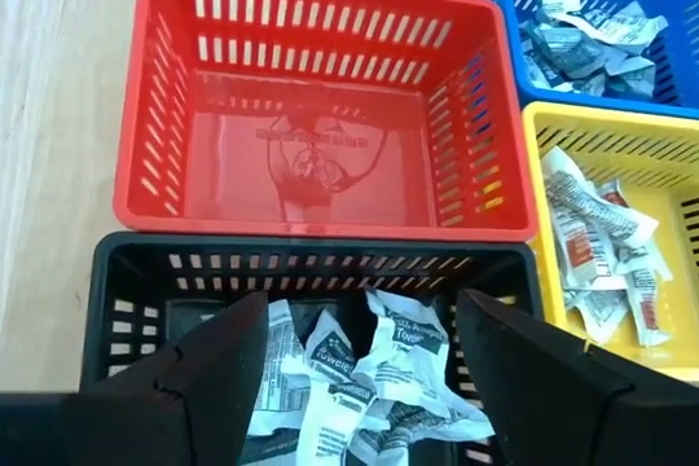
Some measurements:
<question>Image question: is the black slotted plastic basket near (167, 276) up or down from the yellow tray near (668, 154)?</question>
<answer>down</answer>
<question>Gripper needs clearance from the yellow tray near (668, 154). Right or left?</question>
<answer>left</answer>
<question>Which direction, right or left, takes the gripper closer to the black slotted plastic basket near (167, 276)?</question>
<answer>left</answer>
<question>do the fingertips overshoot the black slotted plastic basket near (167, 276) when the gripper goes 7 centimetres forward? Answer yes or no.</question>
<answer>Yes.</answer>
